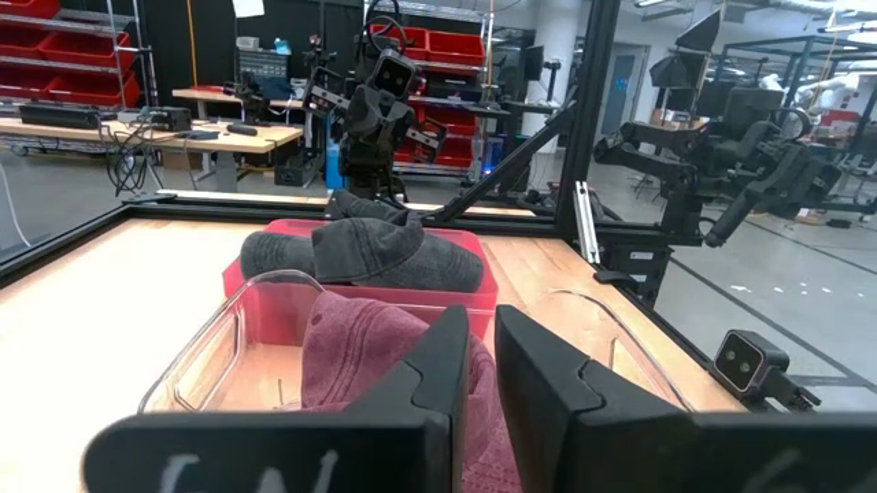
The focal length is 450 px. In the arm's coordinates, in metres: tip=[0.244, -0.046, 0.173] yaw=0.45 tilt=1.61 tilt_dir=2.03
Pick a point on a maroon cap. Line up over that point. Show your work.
Maroon cap: pixel (366, 359)
Going straight down, the gripper lands: below the image
Offset right in the image ≈ -0.046 m
Offset up in the image ≈ 0.135 m
Image right, in the arm's axes = (cos(yaw), sin(yaw)) = (cos(0.45), sin(0.45)) = (0.900, 0.435)
Image up, in the arm's axes = (-sin(yaw), cos(yaw)) = (-0.435, 0.900)
Move = offset right × image right + offset up × image up = -0.046 × (0.900, 0.435) + 0.135 × (-0.435, 0.900) = (-0.100, 0.101) m
Goal = tip + move = (0.244, -0.046) + (-0.100, 0.101) = (0.144, 0.055) m
Length of the move = √((-0.100)² + 0.101²) = 0.142 m
Lined up already (within 0.02 m)? 0.142 ≥ 0.02, so no
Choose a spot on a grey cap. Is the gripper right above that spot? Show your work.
Grey cap: pixel (365, 254)
Going straight down, the gripper lands: below the image
Offset right in the image ≈ -0.074 m
Offset up in the image ≈ 0.299 m
Image right, in the arm's axes = (cos(yaw), sin(yaw)) = (cos(0.45), sin(0.45)) = (0.900, 0.435)
Image up, in the arm's axes = (-sin(yaw), cos(yaw)) = (-0.435, 0.900)
Move = offset right × image right + offset up × image up = -0.074 × (0.900, 0.435) + 0.299 × (-0.435, 0.900) = (-0.197, 0.237) m
Goal = tip + move = (0.244, -0.046) + (-0.197, 0.237) = (0.047, 0.191) m
Length of the move = √((-0.197)² + 0.237²) = 0.308 m
Lined up (within 0.02 m)? 0.308 ≥ 0.02, so no
